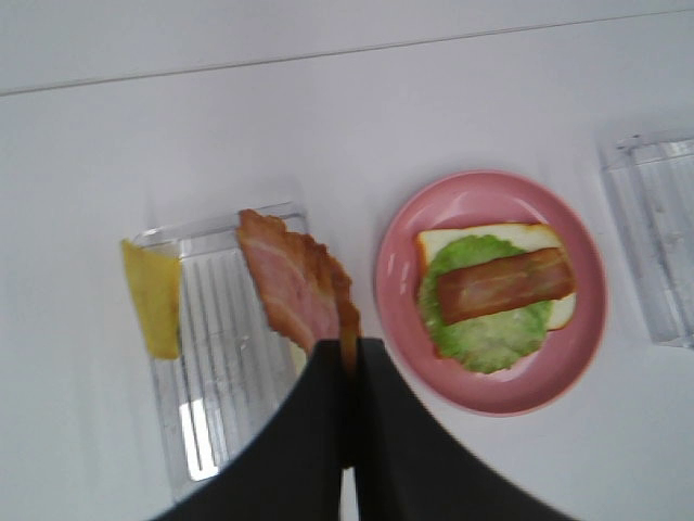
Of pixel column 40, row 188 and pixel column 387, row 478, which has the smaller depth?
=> pixel column 387, row 478
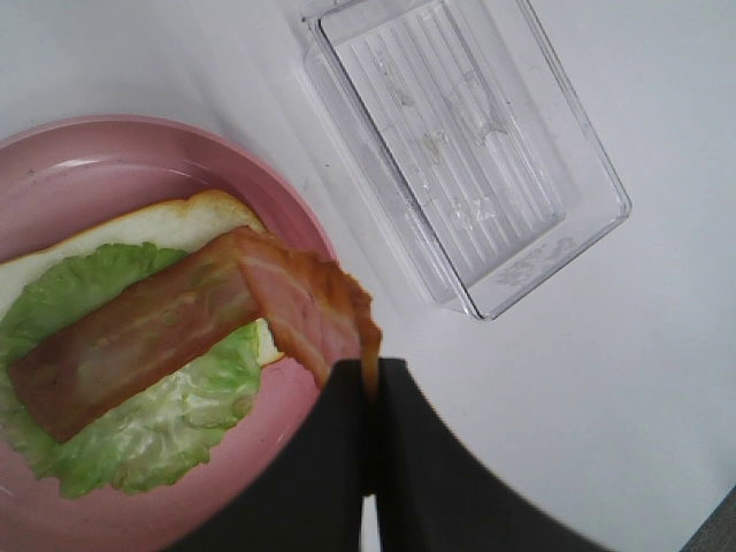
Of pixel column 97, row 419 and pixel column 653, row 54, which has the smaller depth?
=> pixel column 97, row 419
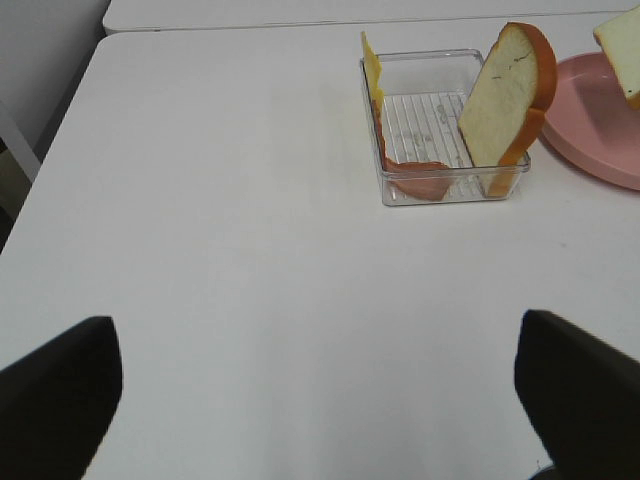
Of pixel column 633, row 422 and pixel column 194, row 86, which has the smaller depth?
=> pixel column 633, row 422
